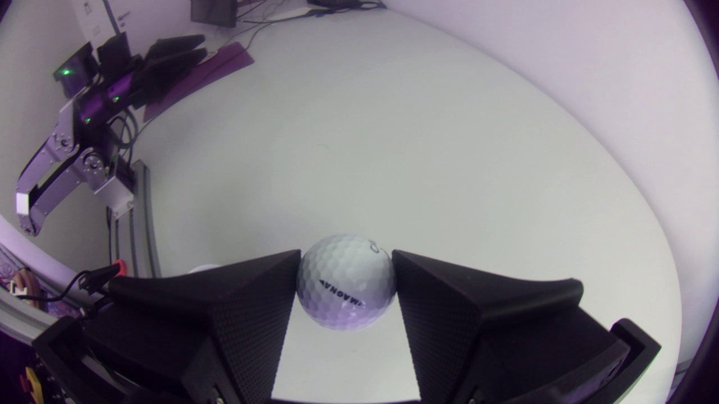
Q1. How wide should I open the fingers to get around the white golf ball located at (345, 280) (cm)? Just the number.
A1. 4.9

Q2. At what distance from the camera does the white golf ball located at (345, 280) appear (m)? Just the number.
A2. 0.114

